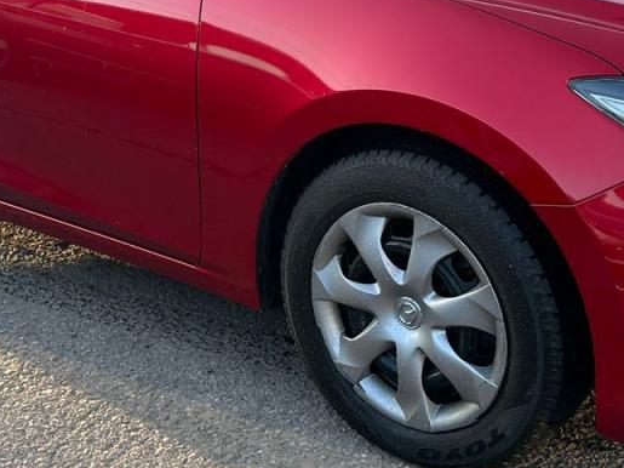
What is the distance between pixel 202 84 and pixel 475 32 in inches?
27.2

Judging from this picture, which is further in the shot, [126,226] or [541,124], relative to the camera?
[126,226]

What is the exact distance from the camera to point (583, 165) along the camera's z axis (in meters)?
2.22

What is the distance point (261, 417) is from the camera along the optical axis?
9.73ft

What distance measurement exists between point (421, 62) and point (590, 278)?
0.54 meters

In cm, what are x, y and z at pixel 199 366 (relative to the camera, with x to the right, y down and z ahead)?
(-30, 35, 321)

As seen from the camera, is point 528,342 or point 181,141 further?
point 181,141

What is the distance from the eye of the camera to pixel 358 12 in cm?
250

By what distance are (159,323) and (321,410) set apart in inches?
26.8

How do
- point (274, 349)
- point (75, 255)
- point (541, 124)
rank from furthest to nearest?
1. point (75, 255)
2. point (274, 349)
3. point (541, 124)

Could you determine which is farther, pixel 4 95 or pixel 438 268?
pixel 4 95

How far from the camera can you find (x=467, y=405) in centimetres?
258

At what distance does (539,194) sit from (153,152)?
1.05 metres

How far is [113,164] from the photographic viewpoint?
3014mm

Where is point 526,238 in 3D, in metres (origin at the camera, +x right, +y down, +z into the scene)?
(0.43, 0.01, 2.36)

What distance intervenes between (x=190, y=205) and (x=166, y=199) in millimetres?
83

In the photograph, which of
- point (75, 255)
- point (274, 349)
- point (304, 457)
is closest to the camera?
point (304, 457)

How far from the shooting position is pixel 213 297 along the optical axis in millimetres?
3623

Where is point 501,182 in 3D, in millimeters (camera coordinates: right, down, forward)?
(379, -104, 2378)

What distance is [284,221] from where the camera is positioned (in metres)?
2.82

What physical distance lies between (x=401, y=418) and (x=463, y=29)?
0.89 metres

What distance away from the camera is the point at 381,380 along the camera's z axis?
9.00 ft

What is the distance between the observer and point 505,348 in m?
2.45
